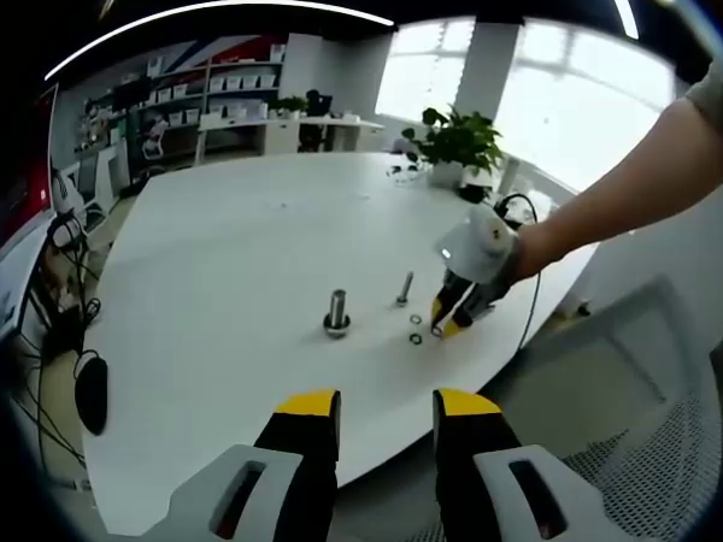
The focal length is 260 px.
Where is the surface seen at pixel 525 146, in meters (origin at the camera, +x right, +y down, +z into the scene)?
(1.759, -1.394, 2.128)

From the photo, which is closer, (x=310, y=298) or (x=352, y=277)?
(x=310, y=298)

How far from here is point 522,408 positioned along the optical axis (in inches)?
10.57

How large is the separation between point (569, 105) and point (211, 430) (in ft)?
10.583

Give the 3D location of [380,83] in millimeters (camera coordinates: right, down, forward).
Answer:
(257, -3397, 3721)

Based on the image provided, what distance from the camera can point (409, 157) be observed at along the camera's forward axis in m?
0.920

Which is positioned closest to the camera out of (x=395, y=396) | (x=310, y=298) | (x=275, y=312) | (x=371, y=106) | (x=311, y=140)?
(x=395, y=396)

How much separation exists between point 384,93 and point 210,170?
4.083 m

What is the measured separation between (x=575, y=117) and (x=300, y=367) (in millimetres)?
3045

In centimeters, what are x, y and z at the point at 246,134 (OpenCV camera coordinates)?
(-238.9, -276.9, 429.3)

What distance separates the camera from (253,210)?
601 mm

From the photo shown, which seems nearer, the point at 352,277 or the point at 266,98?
the point at 352,277

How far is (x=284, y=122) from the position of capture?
2548 mm

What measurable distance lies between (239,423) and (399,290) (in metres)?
0.320

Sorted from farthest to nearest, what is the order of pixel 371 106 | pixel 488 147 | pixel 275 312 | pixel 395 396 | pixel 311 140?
pixel 371 106, pixel 311 140, pixel 488 147, pixel 275 312, pixel 395 396

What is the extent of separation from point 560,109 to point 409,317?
291.0 centimetres

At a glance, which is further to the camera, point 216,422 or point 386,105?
point 386,105

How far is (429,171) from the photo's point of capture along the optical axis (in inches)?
41.13

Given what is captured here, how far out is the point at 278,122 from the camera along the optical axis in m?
2.518

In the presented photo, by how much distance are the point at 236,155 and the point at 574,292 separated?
4932 millimetres

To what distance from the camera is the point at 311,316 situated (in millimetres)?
361

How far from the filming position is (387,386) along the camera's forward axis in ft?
0.942

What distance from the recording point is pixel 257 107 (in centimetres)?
266.9
